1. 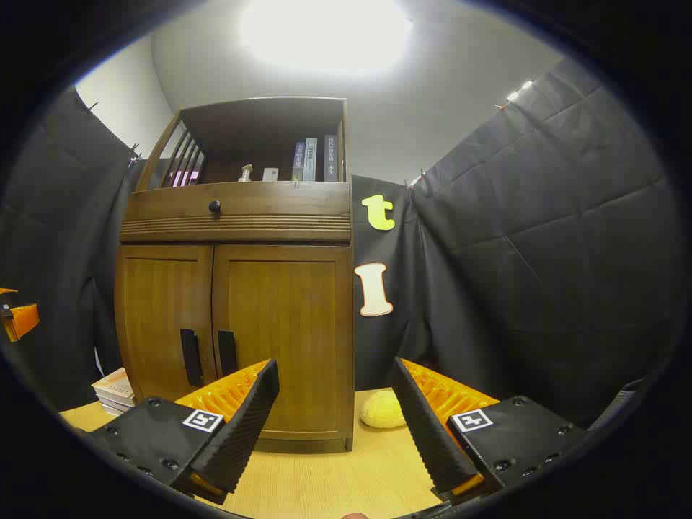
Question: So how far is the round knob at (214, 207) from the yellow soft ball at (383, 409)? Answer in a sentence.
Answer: The straight-line distance between the round knob at (214, 207) and the yellow soft ball at (383, 409) is 0.745 meters.

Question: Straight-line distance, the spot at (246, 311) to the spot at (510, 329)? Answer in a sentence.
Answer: The straight-line distance between the spot at (246, 311) and the spot at (510, 329) is 0.840 meters.

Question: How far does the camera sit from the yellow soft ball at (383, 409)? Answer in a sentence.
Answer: From where the picture was taken, the yellow soft ball at (383, 409) is about 0.546 meters away.

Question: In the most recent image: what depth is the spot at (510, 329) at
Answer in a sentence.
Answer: The range from the camera to the spot at (510, 329) is 0.643 meters.

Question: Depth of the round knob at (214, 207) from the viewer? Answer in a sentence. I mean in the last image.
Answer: The distance from the camera to the round knob at (214, 207) is 0.398 meters.

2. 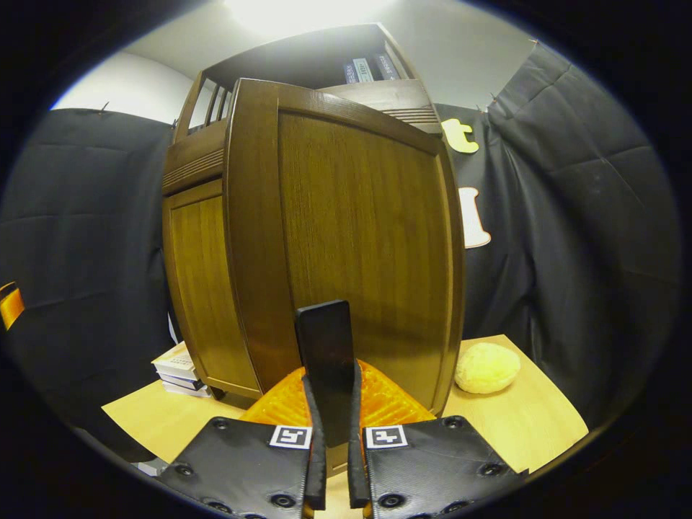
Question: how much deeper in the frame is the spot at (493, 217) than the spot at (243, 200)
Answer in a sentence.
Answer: Measured from the camera, the spot at (493, 217) sits behind the spot at (243, 200) by 0.839 meters.

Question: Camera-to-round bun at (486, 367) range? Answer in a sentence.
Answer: From where the picture was taken, the round bun at (486, 367) is about 0.432 meters away.

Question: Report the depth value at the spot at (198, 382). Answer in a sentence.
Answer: The photo places the spot at (198, 382) at a depth of 0.438 meters.

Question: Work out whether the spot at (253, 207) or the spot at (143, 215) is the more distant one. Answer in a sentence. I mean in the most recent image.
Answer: Between the spot at (253, 207) and the spot at (143, 215), the more distant from the lens is the spot at (143, 215).

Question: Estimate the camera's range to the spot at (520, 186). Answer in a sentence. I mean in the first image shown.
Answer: The spot at (520, 186) appears at a camera distance of 0.611 meters.

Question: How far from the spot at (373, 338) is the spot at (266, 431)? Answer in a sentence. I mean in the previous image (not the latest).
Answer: The vector from the spot at (266, 431) to the spot at (373, 338) has a length of 0.892 meters.

